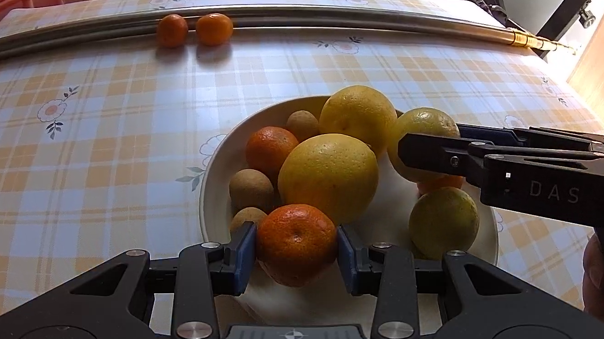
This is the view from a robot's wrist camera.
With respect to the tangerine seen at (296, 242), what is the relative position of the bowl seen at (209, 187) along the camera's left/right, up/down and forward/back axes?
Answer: 52 millimeters left / 13 millimeters up / 73 millimeters forward
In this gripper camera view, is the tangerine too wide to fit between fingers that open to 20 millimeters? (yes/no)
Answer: yes
